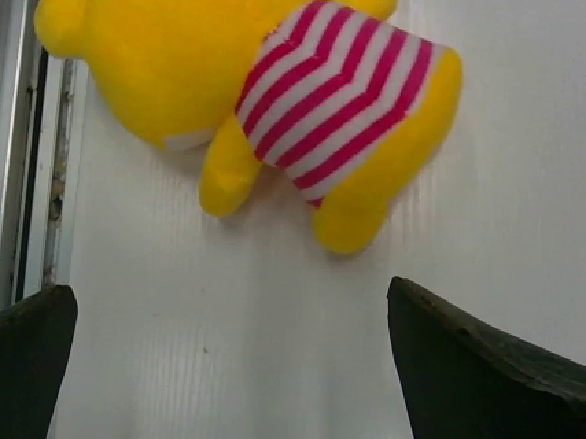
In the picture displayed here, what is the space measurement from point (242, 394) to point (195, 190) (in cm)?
10.8

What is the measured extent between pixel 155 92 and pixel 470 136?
156 millimetres

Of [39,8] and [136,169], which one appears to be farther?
[136,169]

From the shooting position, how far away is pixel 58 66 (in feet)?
0.985

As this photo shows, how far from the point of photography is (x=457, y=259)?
0.271 m

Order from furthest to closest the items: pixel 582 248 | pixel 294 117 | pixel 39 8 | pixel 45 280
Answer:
pixel 45 280, pixel 582 248, pixel 39 8, pixel 294 117

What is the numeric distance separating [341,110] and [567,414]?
152 millimetres

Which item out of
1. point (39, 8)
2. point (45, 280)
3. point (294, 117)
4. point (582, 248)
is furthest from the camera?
point (45, 280)

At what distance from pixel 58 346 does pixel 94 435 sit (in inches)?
6.58

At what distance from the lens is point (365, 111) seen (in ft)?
0.660

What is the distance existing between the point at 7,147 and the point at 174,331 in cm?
14.2

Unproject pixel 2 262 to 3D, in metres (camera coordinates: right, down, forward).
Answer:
(-0.161, 0.024, 0.288)

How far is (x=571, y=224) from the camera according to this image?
0.887ft

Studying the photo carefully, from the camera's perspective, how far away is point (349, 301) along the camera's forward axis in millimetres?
272

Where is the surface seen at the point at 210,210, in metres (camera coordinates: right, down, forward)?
(-0.039, -0.004, 0.256)

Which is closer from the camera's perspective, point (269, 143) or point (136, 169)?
point (269, 143)

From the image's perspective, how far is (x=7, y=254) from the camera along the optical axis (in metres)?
0.290

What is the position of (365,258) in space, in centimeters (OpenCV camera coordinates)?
(3.6, 1.9, 27.4)

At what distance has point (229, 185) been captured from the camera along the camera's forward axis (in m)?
0.245

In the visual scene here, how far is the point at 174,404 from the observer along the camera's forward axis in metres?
0.271

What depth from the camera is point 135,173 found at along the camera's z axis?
0.289 metres

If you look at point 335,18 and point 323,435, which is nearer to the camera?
point 335,18

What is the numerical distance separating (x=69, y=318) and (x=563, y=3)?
280 mm
